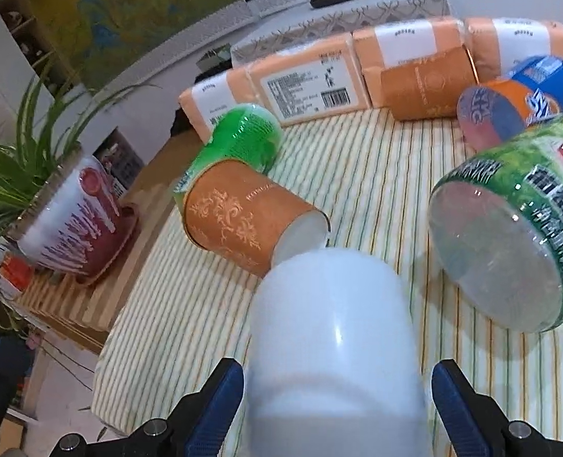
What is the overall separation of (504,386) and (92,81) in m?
2.740

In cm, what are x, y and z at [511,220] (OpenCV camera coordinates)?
(7.9, -0.5, 9.2)

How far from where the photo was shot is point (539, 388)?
10.4 centimetres

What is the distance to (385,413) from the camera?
0.257 feet

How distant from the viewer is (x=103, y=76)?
1932 mm

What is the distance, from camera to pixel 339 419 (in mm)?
78

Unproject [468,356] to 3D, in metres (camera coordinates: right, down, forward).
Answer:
(0.094, 0.064, 0.134)

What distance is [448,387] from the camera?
0.079m

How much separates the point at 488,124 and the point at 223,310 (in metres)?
0.237

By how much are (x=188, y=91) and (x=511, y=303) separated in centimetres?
41.1

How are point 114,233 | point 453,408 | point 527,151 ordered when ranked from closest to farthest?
point 453,408 < point 527,151 < point 114,233

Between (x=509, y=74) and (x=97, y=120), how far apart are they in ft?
8.939

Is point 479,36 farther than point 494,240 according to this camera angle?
Yes

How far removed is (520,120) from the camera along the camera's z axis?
162 mm

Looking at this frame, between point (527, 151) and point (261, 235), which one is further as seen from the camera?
point (261, 235)

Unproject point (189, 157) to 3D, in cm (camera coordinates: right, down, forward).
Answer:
(-39.5, -30.9, 132.3)

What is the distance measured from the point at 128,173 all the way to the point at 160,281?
8.567ft

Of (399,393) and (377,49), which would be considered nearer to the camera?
(399,393)

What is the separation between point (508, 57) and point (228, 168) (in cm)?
27.7

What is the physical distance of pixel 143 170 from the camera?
61.39 inches

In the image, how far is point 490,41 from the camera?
8.67 inches

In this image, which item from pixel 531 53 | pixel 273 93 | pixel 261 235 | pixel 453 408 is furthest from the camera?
pixel 273 93

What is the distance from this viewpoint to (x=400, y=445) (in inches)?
2.85
